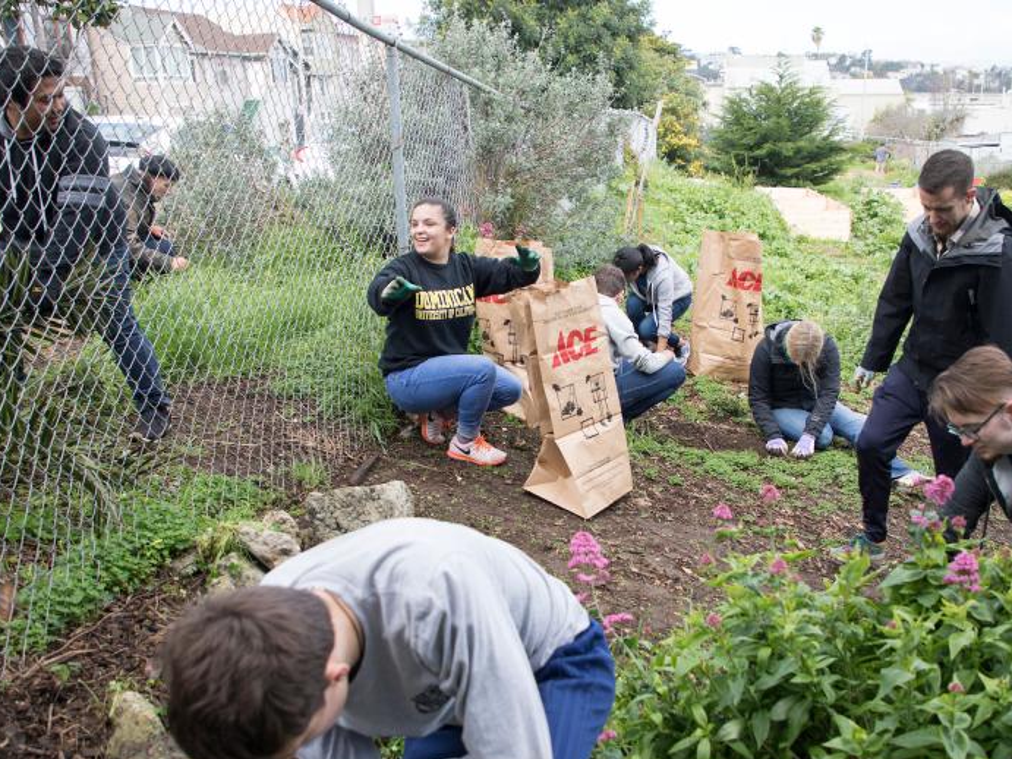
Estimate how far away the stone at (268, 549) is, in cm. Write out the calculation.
Edge pixels: (242, 522), (286, 560)
Physical span ≈ 20.2 cm
Span in pixels = √((286 − 242)² + (560 − 522)²) = 58 px
Focal length ≈ 900 px
Distance from the camera = focal length × physical span / span in pixels = 900 × 20.2 / 58 = 313.4 cm
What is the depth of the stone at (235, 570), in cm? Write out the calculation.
Edge pixels: (207, 587), (264, 575)
Physical span ≈ 19.2 cm
Span in pixels = √((264 − 207)² + (587 − 575)²) = 58 px
Distance from the camera = focal length × physical span / span in pixels = 900 × 19.2 / 58 = 297.9 cm
